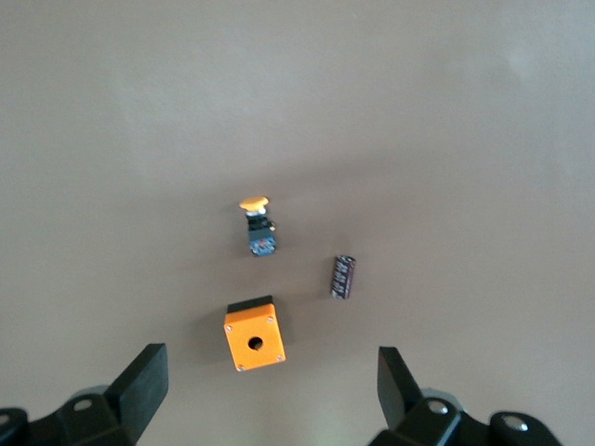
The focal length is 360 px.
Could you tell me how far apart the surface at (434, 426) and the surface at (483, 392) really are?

69.2 cm

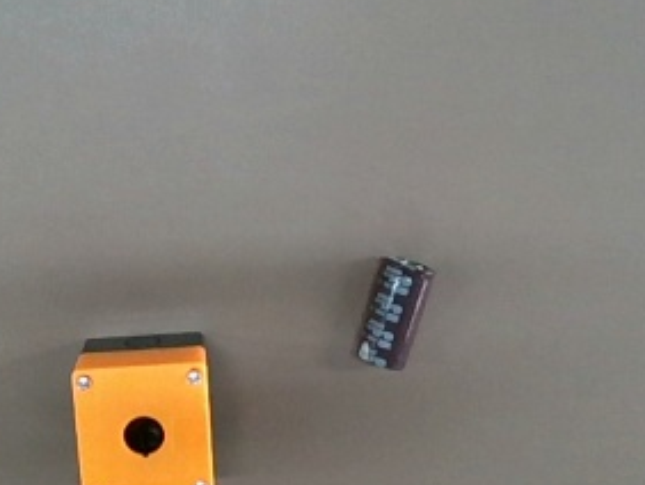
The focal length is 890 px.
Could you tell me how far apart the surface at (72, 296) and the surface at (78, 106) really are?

11.0 cm

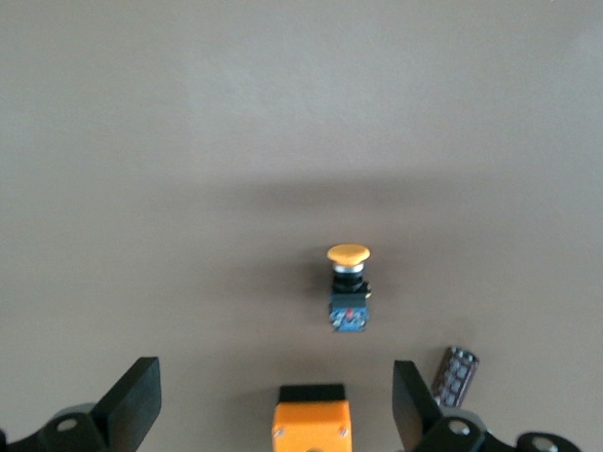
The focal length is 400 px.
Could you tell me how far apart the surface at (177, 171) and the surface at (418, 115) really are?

23.1 cm

